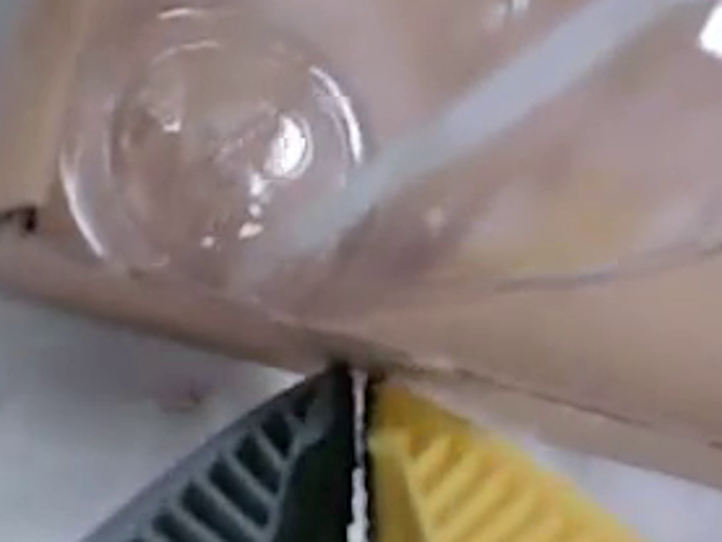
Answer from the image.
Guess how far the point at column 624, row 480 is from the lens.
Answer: Its depth is about 7.1 in.
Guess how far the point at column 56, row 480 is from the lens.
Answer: Its depth is about 5.9 in.
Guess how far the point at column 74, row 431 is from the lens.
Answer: Its depth is about 5.9 in.
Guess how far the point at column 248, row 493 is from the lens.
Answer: Its depth is about 4.4 in.
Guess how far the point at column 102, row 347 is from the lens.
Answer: Its depth is about 6.1 in.
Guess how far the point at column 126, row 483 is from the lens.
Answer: Its depth is about 6.0 in.
